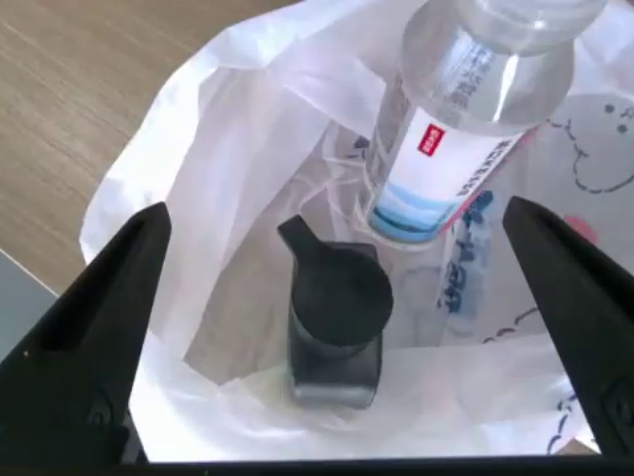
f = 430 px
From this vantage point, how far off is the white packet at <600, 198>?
26.4 centimeters
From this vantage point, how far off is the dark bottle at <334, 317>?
13.8 centimeters
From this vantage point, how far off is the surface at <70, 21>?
35.9 centimeters
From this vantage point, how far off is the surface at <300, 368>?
15.7 centimeters
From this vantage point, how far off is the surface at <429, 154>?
16.5 centimeters
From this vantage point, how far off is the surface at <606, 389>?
8.5 centimeters
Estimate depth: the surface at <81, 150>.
31.6 centimeters
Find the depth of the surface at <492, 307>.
27.1 centimeters
